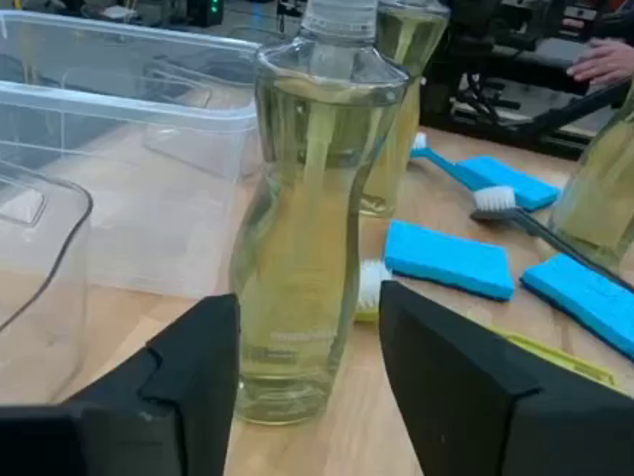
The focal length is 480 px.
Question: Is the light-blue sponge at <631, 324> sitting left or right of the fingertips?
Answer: Looks like right.

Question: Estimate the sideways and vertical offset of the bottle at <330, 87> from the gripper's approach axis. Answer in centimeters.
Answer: Go 1.5 cm right and 4.1 cm up.

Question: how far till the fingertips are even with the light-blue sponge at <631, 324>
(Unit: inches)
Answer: Around 8.2 in to go.

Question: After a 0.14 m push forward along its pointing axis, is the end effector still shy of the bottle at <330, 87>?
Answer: Nope.

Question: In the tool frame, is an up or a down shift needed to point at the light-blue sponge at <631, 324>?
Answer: It's down in the gripper's frame.

